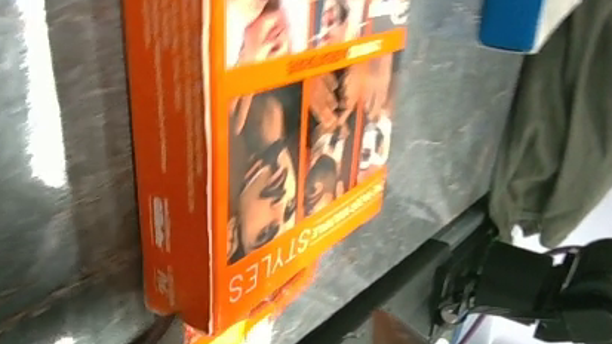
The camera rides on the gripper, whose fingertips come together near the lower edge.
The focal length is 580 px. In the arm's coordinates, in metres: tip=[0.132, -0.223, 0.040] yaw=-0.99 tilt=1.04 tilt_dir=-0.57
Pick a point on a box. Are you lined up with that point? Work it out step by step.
Box: at (265, 15)
Where the gripper would land, going straight down: (244, 315)
Gap right in the picture ≈ 0.009 m
Gap up in the picture ≈ 0.073 m
Picture right, in the arm's axes = (cos(yaw), sin(yaw)) = (cos(-0.99), sin(-0.99)) = (0.549, -0.836)
Picture up, in the arm's axes = (-sin(yaw), cos(yaw)) = (0.836, 0.549)
Move = gap right * picture right + gap up * picture up = 0.009 * (0.549, -0.836) + 0.073 * (0.836, 0.549) = (0.066, 0.033) m
Goal = tip + move = (0.132, -0.223) + (0.066, 0.033) = (0.198, -0.190) m
Distance to move = sqrt(0.066^2 + 0.033^2) = 0.074 m
Lined up (within 0.02 m)? 0.074 >= 0.02, so no
